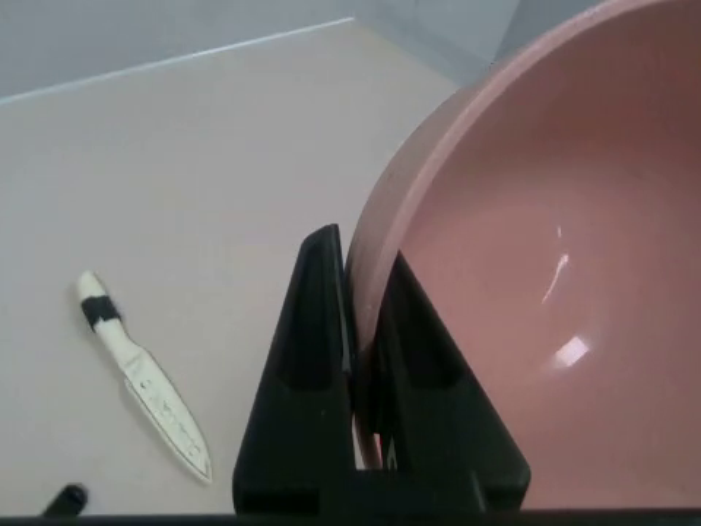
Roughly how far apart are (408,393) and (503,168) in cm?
9.1

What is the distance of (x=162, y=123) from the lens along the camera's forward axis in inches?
22.36

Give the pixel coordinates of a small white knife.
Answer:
(145, 383)

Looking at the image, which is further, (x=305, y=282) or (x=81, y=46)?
(x=81, y=46)

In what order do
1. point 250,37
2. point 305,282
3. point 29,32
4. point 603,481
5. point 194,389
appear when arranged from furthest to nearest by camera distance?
1. point 250,37
2. point 29,32
3. point 194,389
4. point 603,481
5. point 305,282

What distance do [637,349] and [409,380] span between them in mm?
121

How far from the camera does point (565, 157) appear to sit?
148 millimetres

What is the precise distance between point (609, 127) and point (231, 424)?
305 mm

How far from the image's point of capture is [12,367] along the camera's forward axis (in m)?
0.334

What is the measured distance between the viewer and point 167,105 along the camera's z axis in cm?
59.3

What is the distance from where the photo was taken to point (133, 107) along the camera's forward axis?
577 millimetres

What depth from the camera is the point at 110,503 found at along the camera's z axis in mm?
294

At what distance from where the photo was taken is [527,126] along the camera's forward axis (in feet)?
0.440

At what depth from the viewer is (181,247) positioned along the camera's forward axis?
445mm

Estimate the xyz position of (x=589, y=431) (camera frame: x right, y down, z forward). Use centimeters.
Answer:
(7.5, 5.4, 15.6)

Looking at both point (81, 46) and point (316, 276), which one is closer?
point (316, 276)

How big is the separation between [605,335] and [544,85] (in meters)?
0.088

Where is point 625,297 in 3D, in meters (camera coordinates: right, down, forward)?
(0.091, 0.011, 0.165)
